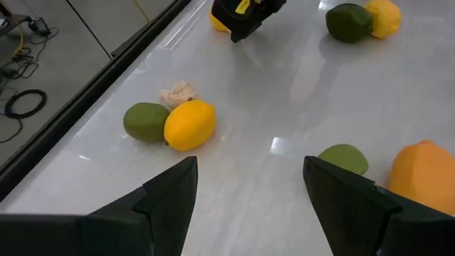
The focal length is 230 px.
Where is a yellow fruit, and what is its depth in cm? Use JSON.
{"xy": [190, 124], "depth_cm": 25.8}
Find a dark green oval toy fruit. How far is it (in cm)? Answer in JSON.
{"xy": [348, 18], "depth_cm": 35.0}
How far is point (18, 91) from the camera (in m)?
1.73
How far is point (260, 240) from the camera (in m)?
0.22
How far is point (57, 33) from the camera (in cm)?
219.1
